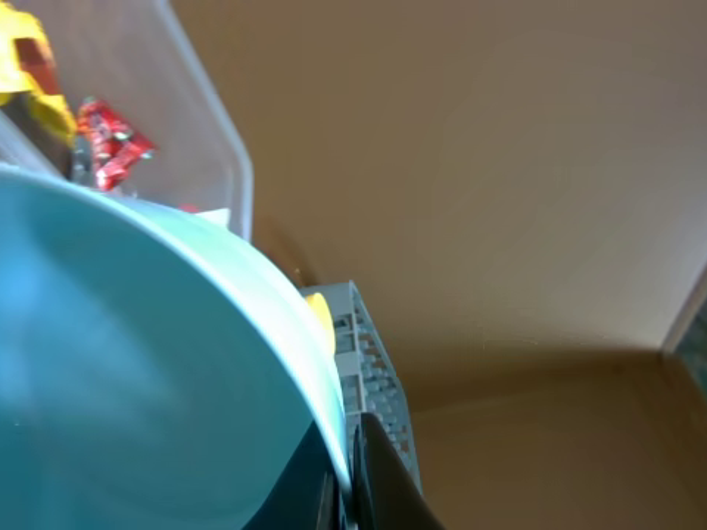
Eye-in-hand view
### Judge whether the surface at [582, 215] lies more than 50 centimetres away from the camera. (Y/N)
Y

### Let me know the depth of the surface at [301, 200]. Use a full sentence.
Seen from the camera, the surface at [301, 200] lies at a depth of 71.3 centimetres.

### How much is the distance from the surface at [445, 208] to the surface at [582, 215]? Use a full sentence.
Taking depth into account, the surface at [445, 208] and the surface at [582, 215] are 24.0 centimetres apart.

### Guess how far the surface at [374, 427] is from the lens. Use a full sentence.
The distance from the camera to the surface at [374, 427] is 8.4 centimetres.

